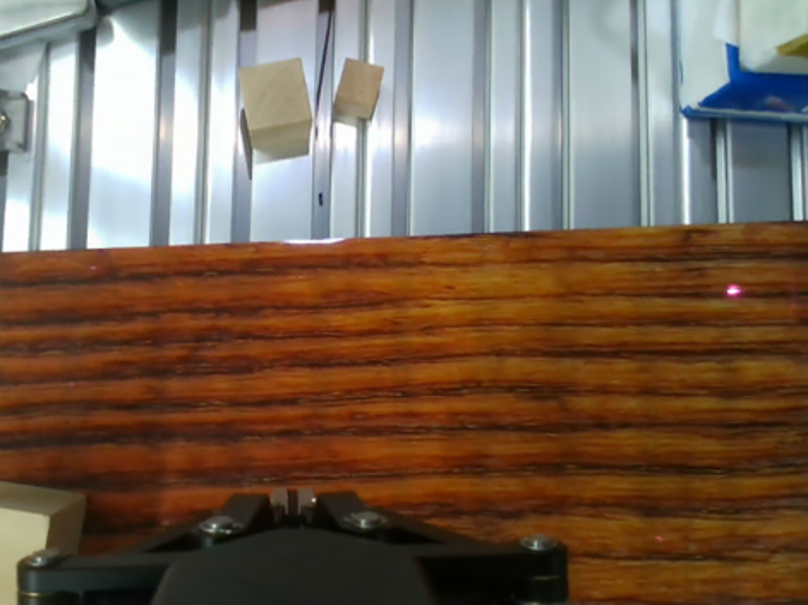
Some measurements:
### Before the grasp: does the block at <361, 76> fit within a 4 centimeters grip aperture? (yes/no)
Yes

